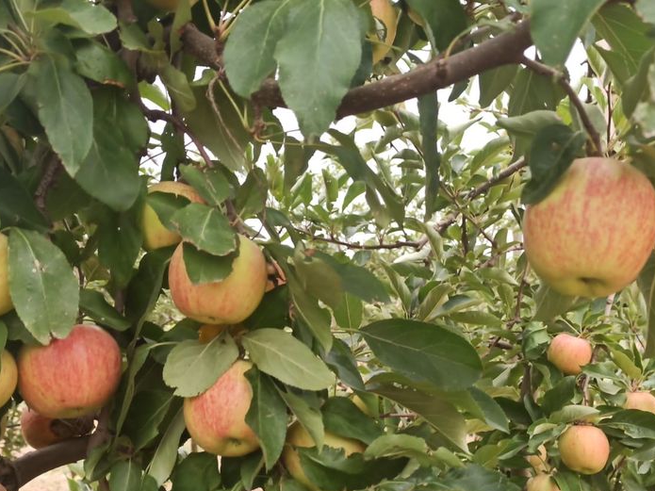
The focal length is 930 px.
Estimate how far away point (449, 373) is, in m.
0.582
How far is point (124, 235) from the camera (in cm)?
59.0
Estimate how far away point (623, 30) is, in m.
0.478
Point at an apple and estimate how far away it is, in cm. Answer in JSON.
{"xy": [592, 229], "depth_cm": 47.4}
